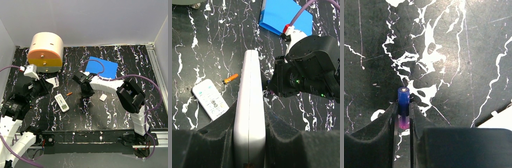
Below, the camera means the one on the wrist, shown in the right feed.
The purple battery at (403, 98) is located 1.4 centimeters from the end effector's fingertips.
